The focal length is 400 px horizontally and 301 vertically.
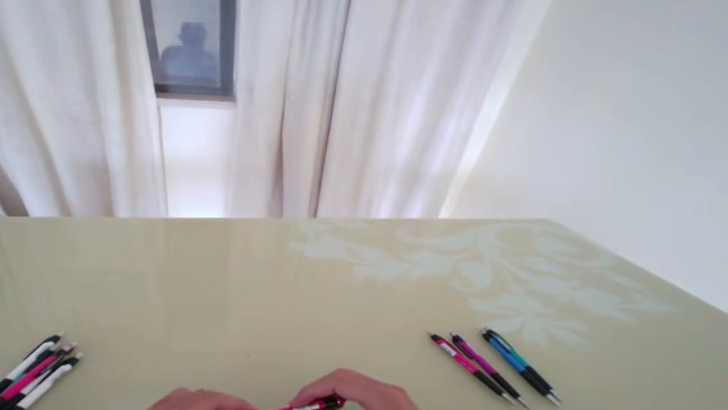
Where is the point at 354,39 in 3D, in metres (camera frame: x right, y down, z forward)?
(-0.045, -0.677, 1.316)

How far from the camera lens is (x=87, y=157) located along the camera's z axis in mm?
1264

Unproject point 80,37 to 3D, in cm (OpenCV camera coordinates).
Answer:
(-79.2, -61.9, 104.0)

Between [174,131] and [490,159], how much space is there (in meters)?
1.29

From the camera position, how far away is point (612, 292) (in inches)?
28.29

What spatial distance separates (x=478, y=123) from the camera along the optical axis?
1.73 metres

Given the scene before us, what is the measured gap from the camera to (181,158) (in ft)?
4.68

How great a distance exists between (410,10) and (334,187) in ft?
2.67

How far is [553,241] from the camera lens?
2.930 ft

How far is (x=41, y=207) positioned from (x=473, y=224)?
4.635 feet

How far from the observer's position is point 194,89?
1458mm

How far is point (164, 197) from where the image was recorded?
149.4 cm

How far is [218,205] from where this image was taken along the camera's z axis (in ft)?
5.22

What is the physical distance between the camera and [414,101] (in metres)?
1.60

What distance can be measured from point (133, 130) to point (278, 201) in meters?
0.64

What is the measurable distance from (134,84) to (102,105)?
133 millimetres

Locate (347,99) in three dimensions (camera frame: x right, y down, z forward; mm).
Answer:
(-71, -486, 1459)
